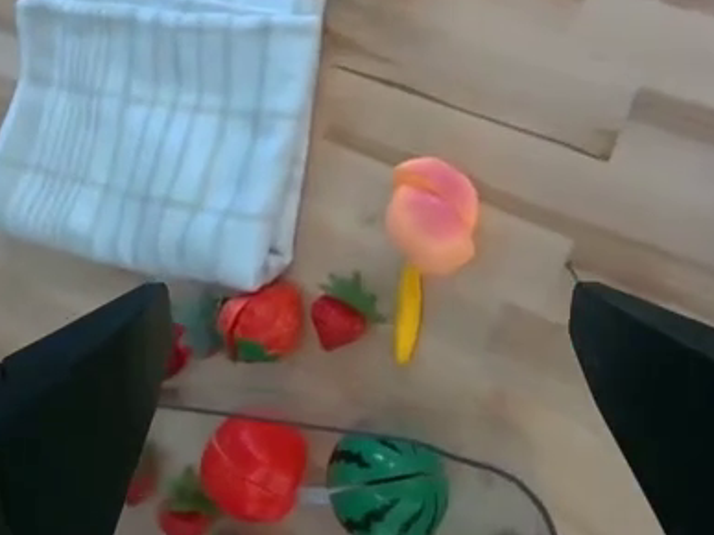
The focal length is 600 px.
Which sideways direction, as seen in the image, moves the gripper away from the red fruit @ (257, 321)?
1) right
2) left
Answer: 1) right
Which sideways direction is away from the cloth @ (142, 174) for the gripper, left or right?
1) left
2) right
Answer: 2) right
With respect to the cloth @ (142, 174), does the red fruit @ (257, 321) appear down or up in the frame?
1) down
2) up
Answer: 1) down
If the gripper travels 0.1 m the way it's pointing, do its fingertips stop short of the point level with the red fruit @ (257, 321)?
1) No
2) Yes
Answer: 2) Yes
